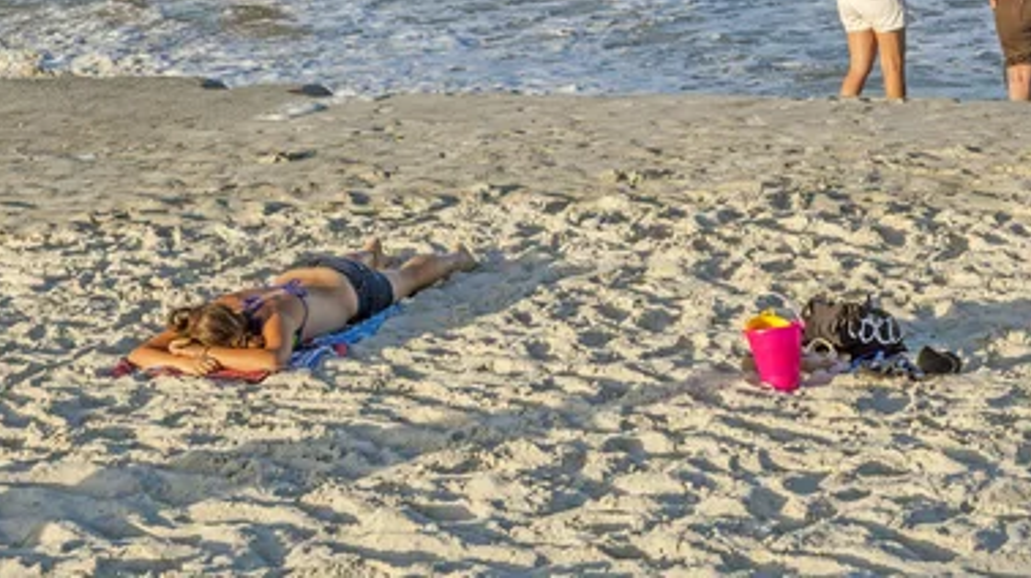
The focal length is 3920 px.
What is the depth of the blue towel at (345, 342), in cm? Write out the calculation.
Edge pixels: (291, 358), (398, 312)
Actual span: about 37.1 cm
Apparent span = sqrt((398 - 291)^2 + (358 - 312)^2) = 116 px
Depth = focal length * actual span / apparent span = 3920 * 37.1 / 116 = 1253.7 cm
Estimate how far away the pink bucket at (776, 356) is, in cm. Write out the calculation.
Edge pixels: (772, 311), (772, 390)
Actual span: about 22.5 cm
Apparent span = 390 - 311 = 79 px
Depth = focal length * actual span / apparent span = 3920 * 22.5 / 79 = 1116.5 cm
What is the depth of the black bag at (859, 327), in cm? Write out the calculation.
Edge pixels: (802, 324), (902, 333)
Actual span: about 29.6 cm
Apparent span = sqrt((902 - 802)^2 + (333 - 324)^2) = 100 px
Depth = focal length * actual span / apparent span = 3920 * 29.6 / 100 = 1160.3 cm
